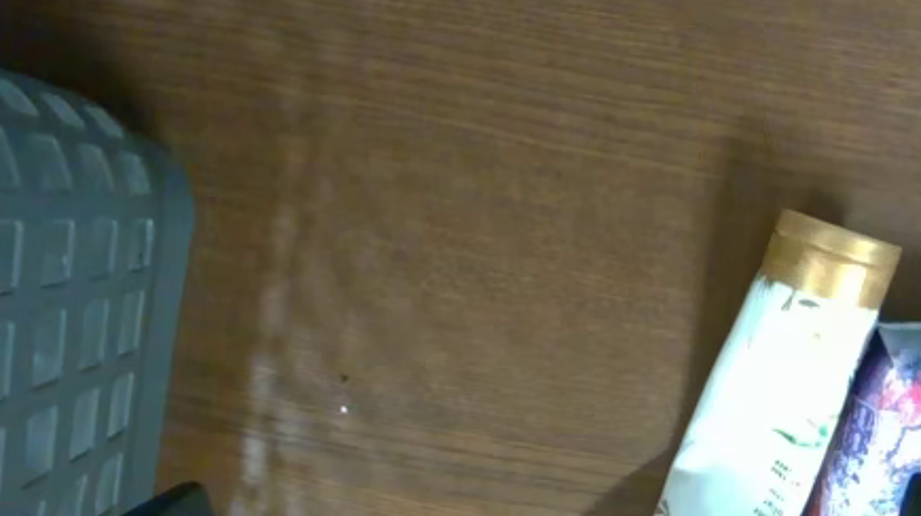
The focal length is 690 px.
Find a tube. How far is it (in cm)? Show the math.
Location: (765, 417)
Edge pixels: (688, 425), (812, 479)
Size in the image = sqrt((812 - 688)^2 + (479 - 425)^2) = 135 px
Physical size ≈ 5.7 cm
Distance = focal length * physical size / size in the image = 690 * 5.7 / 135 = 29.1 cm
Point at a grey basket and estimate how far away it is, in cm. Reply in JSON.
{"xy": [37, 206], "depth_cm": 22.2}
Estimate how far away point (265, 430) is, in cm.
33.7
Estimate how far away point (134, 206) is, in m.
0.276
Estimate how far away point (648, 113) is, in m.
0.301
